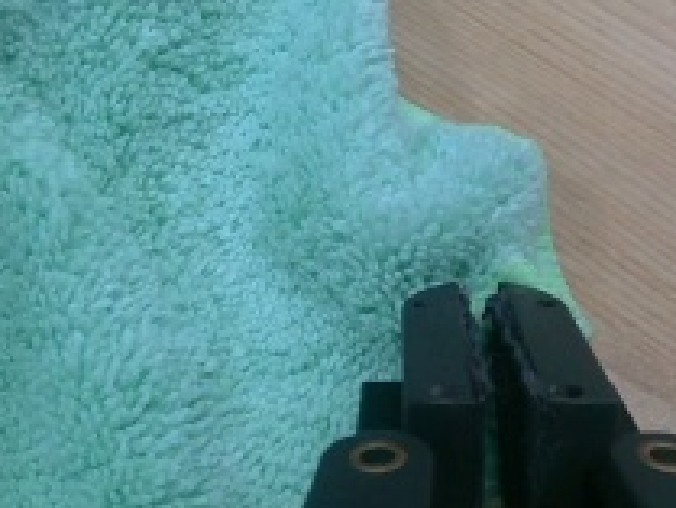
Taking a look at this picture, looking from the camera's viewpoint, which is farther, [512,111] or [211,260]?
[512,111]

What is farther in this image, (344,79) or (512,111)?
(512,111)

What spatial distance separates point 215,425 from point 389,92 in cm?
6.1

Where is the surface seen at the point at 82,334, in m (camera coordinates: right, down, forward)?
(-0.037, 0.012, 0.107)

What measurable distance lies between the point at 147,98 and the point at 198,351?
6.2cm

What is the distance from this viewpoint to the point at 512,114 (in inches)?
5.77

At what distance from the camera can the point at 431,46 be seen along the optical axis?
163 millimetres

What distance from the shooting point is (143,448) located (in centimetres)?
9.4

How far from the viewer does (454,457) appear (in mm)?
72

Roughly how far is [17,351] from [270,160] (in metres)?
0.050

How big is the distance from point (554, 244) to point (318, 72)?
5.1cm

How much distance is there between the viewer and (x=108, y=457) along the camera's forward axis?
94mm

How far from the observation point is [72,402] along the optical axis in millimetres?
100

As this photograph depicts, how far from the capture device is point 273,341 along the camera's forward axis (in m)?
0.104

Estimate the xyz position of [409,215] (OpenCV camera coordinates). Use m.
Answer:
(0.010, -0.005, 0.101)

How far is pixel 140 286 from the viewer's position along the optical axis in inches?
4.50

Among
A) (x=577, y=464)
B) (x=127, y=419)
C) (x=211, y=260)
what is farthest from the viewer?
(x=211, y=260)

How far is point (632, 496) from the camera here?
0.061 meters

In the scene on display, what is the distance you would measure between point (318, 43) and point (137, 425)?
75mm

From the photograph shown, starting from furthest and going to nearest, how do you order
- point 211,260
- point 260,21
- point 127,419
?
1. point 260,21
2. point 211,260
3. point 127,419

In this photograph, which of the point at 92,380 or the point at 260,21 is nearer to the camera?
the point at 92,380

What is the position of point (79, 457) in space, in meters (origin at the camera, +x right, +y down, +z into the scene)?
(-0.034, 0.027, 0.095)
